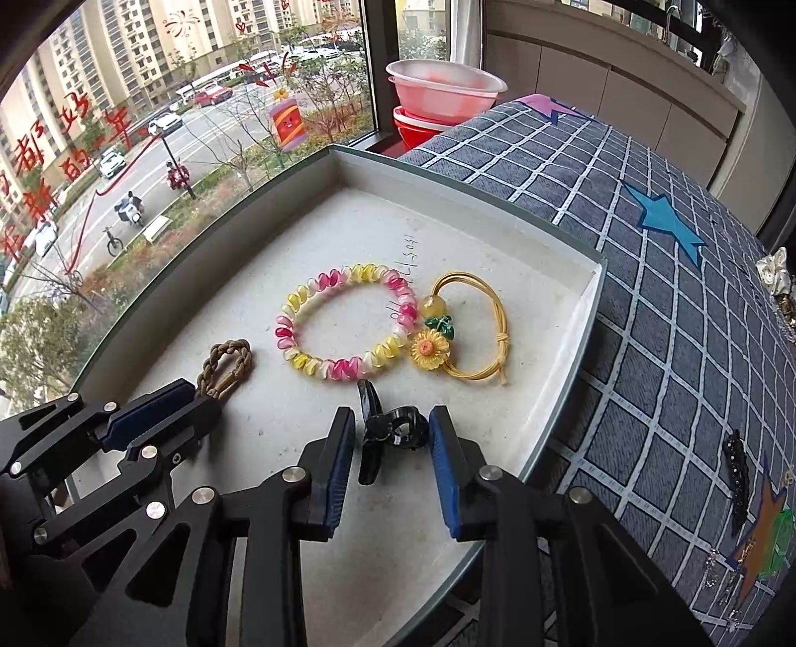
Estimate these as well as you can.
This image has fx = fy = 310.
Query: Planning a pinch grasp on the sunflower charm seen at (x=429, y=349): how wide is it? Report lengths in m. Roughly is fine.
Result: I'd put it at 0.02 m.
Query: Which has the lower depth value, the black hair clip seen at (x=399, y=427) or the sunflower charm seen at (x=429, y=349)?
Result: That would be the black hair clip.
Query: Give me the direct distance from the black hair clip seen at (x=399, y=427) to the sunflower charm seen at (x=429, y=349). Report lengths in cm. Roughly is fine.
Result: Just about 4 cm.
